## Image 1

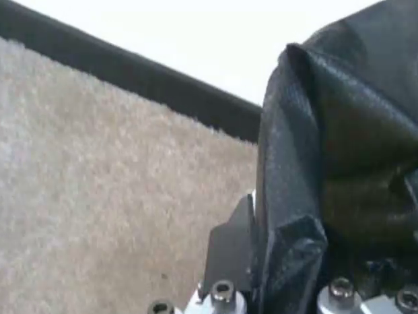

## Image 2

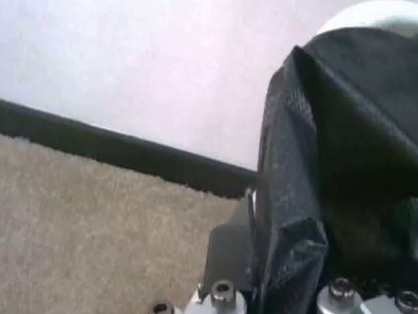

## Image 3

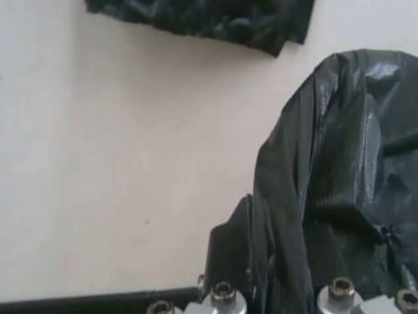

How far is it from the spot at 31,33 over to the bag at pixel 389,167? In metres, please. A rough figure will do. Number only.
0.43
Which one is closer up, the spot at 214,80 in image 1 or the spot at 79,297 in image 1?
spot at 79,297 in image 1
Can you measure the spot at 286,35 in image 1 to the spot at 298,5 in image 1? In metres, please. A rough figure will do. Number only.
0.03
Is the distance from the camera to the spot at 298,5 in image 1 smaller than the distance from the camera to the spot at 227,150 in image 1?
Yep.
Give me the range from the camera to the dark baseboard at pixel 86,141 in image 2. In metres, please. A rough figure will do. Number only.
0.57
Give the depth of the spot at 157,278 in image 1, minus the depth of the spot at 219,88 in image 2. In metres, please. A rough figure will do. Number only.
-0.09
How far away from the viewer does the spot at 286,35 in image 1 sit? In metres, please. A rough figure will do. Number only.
0.42
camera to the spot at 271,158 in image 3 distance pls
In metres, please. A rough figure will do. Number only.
0.14
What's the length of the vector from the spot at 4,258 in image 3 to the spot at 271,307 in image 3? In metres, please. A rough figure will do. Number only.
0.54
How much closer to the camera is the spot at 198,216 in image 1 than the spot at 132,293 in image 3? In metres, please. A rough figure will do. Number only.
0.16
